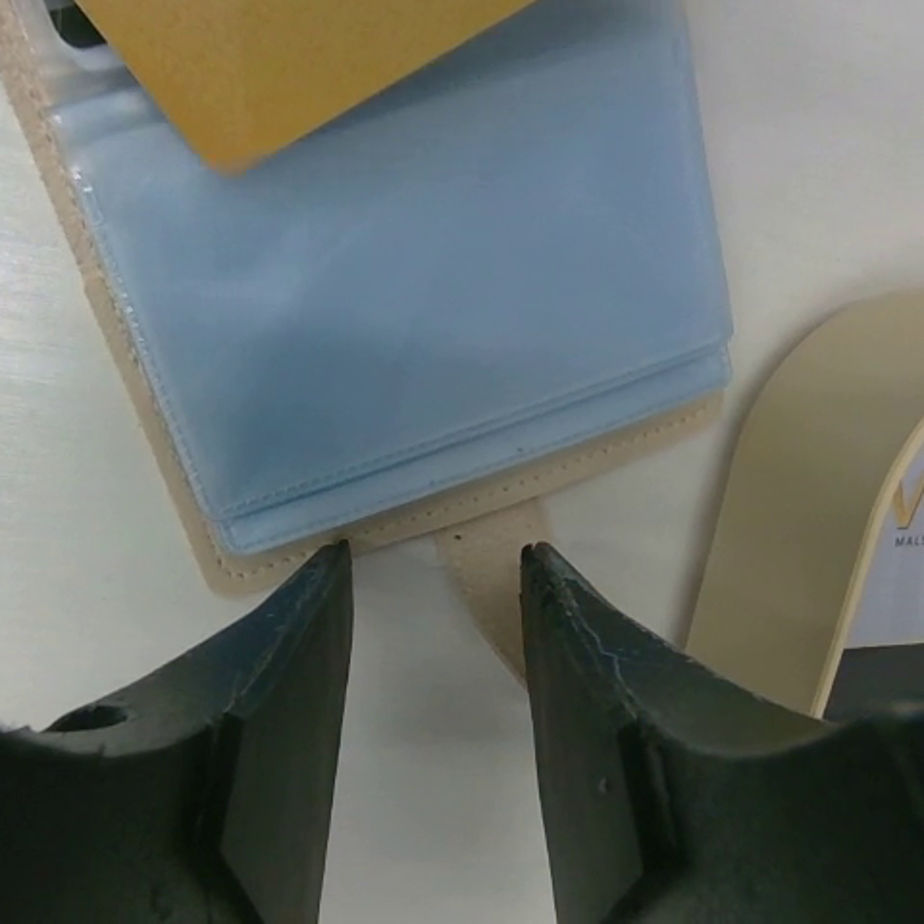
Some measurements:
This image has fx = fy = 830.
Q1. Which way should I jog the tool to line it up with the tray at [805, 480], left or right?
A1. right

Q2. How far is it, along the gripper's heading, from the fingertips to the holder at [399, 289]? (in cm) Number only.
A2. 2.2

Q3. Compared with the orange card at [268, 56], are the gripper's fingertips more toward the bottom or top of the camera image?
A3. Bottom

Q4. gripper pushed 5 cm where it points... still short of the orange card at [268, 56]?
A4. No

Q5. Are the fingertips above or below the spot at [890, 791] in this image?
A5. Above

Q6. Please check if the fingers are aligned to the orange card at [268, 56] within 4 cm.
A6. No

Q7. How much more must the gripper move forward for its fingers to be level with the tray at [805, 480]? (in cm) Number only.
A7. 0.8

